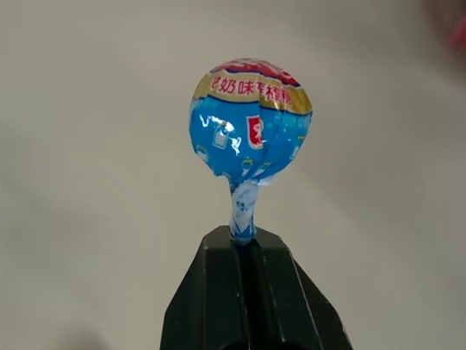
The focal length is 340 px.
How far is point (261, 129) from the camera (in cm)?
8.0
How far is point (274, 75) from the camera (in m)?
0.086
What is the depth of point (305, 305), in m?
0.065
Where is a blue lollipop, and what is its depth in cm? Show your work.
Position in the image: (251, 120)
Edges: (189, 119), (283, 168)
Span in pixels = sqrt((283 - 189)^2 + (168 - 119)^2) = 106 px
Actual span: about 2.7 cm
Distance from the camera = focal length * actual span / span in pixels = 340 * 2.7 / 106 = 8.7 cm
